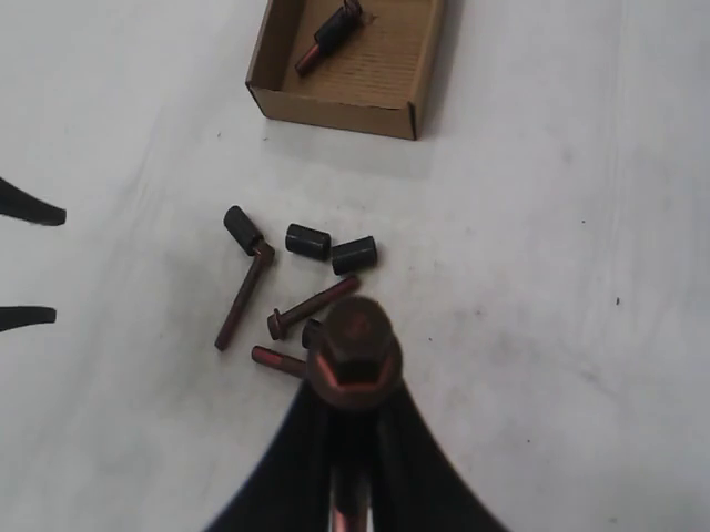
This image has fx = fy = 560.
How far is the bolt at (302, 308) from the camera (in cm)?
39.5
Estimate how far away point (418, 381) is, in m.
0.366
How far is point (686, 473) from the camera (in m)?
0.314
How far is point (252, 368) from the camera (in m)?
0.396
